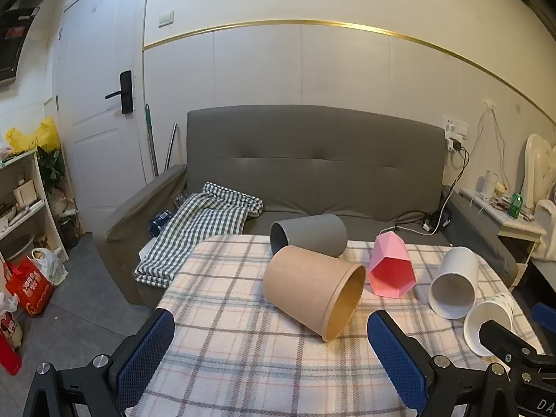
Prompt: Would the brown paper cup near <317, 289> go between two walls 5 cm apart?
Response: No

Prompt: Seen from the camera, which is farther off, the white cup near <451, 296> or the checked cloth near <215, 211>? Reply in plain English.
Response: Out of the white cup near <451, 296> and the checked cloth near <215, 211>, the one further from the camera is the checked cloth.

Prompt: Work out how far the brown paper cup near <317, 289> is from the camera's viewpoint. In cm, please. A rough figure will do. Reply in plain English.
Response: Measured from the camera, the brown paper cup near <317, 289> is 21 cm away.

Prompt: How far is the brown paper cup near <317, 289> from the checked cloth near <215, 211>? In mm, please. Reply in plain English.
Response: The distance from the brown paper cup near <317, 289> to the checked cloth near <215, 211> is 689 mm.

